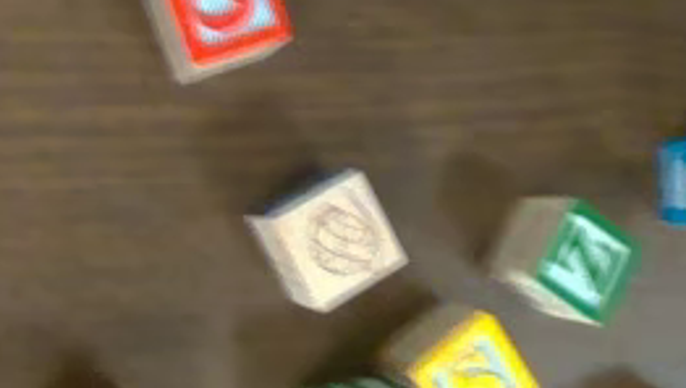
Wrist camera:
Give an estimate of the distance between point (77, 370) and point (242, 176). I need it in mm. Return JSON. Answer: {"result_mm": 74}
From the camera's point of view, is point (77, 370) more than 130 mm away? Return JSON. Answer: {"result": true}
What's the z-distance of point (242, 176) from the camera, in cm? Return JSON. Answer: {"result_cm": 26.5}
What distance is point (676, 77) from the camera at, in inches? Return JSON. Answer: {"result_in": 12.5}
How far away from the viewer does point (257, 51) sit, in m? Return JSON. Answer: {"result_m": 0.238}
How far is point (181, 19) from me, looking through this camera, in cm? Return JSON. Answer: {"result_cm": 23.0}
